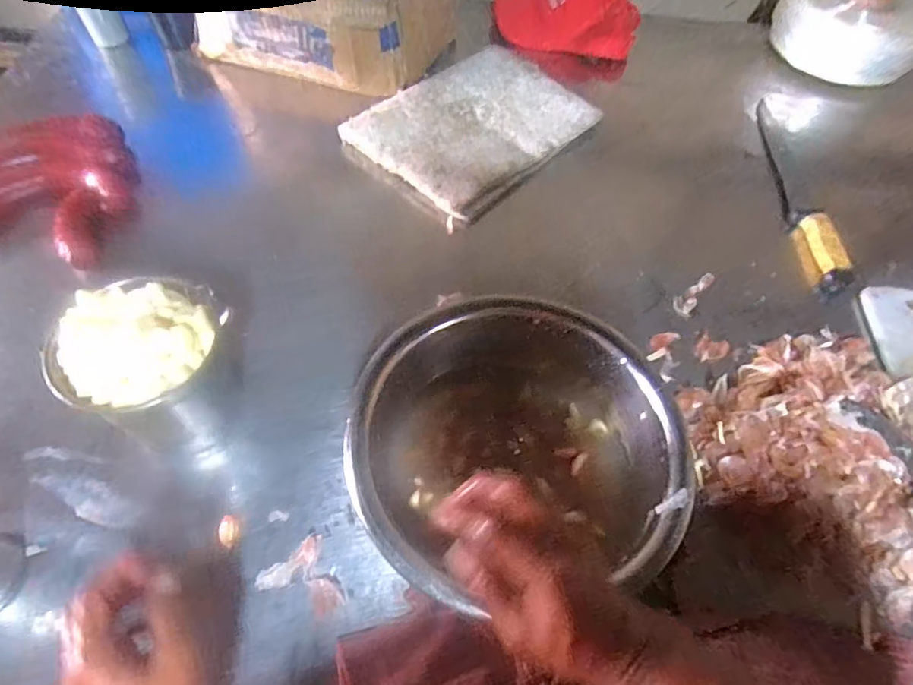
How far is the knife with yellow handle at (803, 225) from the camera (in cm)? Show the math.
Opposite edges: (756, 103), (840, 289)
Actual span ≈ 30.6 cm
Span in pixels = √((840 − 756)² + (289 − 103)²) = 204 px
Focal length ≈ 550 px
Distance from the camera = focal length × actual span / span in pixels = 550 × 30.6 / 204 = 82.5 cm
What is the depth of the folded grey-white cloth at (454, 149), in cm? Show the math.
Opposite edges: (338, 136), (602, 116)
Actual span ≈ 40.1 cm
Span in pixels = √((602 − 338)² + (136 − 116)²) = 265 px
Distance from the camera = focal length × actual span / span in pixels = 550 × 40.1 / 265 = 83.2 cm
